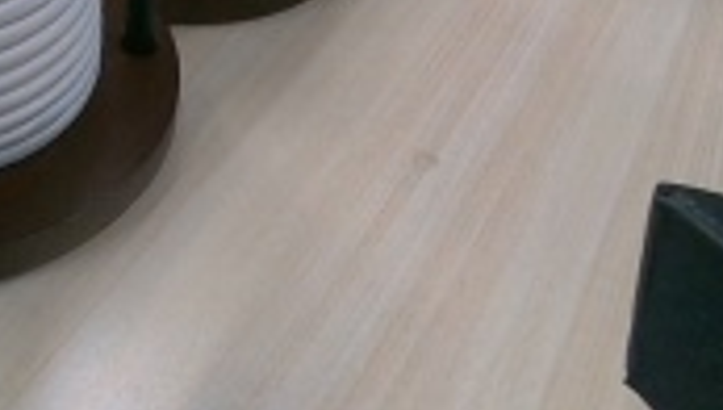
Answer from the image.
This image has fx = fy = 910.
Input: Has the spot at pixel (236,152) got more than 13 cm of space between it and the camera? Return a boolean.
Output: true
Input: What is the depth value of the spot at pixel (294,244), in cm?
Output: 19.2
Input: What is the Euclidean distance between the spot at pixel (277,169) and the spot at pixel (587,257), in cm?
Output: 7.0
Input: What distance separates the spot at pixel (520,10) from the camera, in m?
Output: 0.267
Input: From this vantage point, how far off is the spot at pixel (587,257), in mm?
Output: 210
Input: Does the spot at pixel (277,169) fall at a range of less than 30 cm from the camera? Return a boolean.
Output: true
